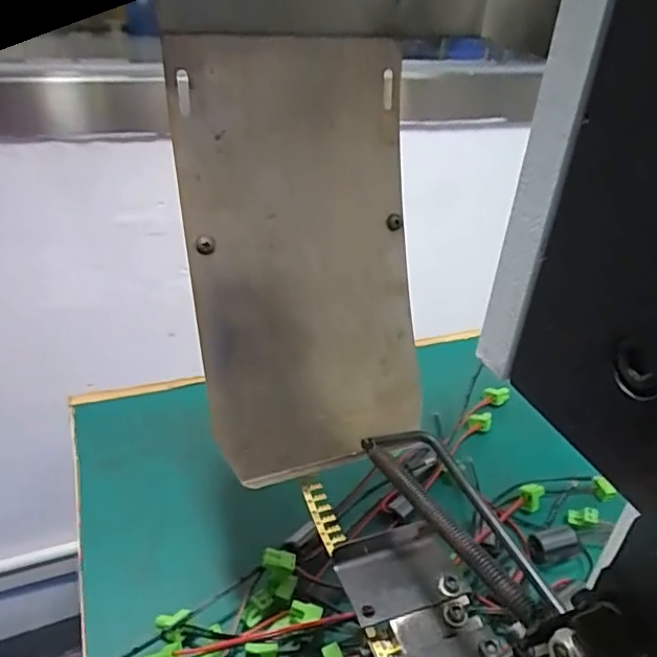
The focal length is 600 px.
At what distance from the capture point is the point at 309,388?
0.32 metres

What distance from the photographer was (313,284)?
323mm

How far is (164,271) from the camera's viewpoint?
77.2cm

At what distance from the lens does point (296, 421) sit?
0.31 metres

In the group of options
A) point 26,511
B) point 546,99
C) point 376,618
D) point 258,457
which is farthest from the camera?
point 26,511

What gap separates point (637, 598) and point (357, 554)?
13.1cm

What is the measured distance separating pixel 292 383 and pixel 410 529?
0.321ft

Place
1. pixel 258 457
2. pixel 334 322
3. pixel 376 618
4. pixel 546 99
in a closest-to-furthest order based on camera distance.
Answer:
pixel 546 99 < pixel 376 618 < pixel 258 457 < pixel 334 322

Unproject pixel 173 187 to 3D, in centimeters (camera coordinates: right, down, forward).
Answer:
(-17.9, -16.2, 68.8)

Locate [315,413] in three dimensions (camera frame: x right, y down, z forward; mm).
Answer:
(-7, 45, 318)

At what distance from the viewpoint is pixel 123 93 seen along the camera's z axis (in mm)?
654

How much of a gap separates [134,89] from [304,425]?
18.64 inches

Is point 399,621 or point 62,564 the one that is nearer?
point 399,621

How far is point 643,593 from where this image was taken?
5.93 inches

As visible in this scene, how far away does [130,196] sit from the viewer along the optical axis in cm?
70.4

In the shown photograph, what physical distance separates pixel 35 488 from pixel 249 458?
75.8 cm

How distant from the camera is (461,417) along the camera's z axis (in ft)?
1.64

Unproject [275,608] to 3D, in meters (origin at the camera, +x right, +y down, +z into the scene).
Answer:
(-0.031, 0.164, 0.349)

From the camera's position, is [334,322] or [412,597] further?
[334,322]

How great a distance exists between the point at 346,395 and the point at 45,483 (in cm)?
75.7

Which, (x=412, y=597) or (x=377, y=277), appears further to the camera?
(x=377, y=277)

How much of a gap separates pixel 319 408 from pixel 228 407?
0.163 feet

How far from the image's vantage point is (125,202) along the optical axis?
28.03 inches
